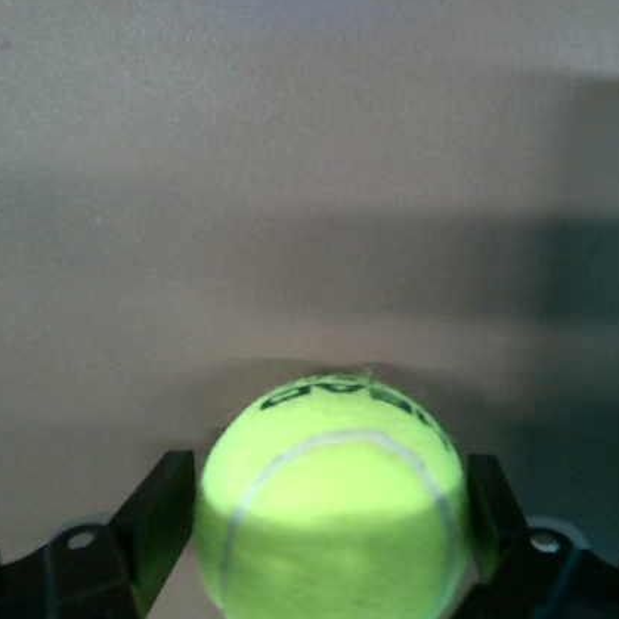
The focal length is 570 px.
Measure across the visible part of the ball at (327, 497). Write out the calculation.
Real size ~ 6.3 cm
Endpoints: (197, 497), (467, 497)
Apparent size = 467 - 197 = 270 px
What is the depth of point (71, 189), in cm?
15.0
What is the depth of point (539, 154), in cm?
15.8
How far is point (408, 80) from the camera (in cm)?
15.2
